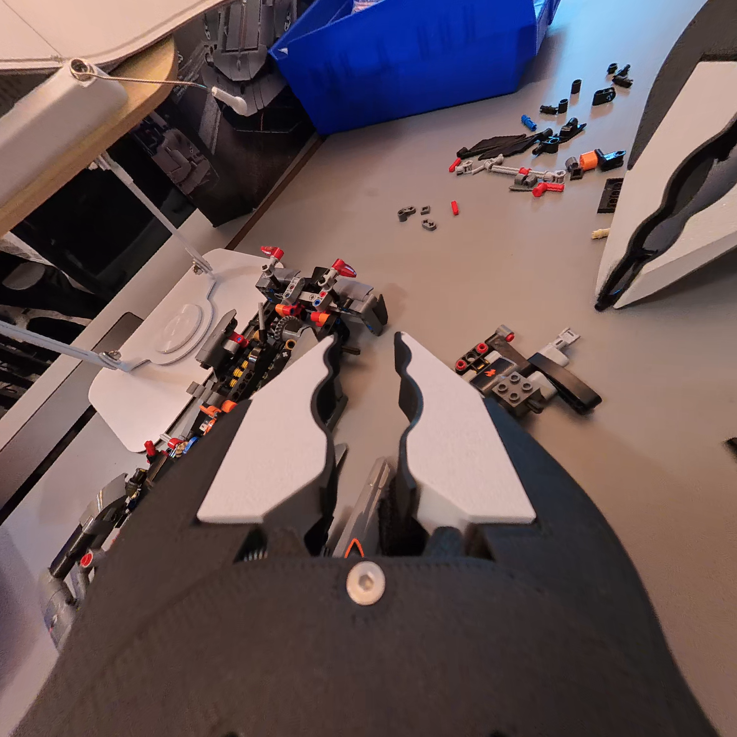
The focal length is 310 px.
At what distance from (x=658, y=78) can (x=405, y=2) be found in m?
0.268

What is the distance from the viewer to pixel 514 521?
0.203ft

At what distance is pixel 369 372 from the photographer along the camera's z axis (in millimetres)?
223

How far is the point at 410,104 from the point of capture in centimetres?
36.8

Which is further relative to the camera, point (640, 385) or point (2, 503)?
point (2, 503)

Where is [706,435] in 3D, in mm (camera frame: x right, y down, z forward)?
(153, 30, 140)

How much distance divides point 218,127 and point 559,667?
485 mm

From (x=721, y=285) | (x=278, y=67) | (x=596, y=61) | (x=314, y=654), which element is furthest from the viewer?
(x=278, y=67)

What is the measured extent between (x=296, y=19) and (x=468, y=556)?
598mm

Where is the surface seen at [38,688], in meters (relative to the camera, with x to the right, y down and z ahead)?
(-0.214, 0.207, 0.200)

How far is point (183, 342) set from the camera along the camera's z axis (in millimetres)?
310

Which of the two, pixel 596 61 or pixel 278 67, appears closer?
pixel 596 61

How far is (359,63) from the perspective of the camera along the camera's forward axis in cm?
34.6

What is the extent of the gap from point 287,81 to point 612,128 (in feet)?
1.224

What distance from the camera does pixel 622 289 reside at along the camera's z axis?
17.2 centimetres

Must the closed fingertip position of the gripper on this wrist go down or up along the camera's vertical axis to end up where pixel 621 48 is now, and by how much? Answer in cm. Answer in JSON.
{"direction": "up", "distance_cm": 28.6}

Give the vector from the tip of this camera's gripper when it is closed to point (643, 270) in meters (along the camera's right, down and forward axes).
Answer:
(0.141, -0.035, 0.007)

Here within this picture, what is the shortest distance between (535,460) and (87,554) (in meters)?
0.240

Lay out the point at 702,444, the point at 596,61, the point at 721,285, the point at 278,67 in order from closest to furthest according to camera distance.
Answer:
the point at 702,444 < the point at 721,285 < the point at 596,61 < the point at 278,67

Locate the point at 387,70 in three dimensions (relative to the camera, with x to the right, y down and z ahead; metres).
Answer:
(0.021, -0.331, 0.343)

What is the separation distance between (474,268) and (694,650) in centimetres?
21.9

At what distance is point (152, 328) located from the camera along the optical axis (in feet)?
1.173

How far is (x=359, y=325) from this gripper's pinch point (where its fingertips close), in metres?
0.099

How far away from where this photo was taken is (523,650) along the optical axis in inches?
1.67

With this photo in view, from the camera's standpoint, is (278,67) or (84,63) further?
(278,67)

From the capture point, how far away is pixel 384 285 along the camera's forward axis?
0.260m

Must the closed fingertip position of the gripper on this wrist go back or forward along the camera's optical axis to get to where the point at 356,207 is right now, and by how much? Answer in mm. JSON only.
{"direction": "forward", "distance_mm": 180}
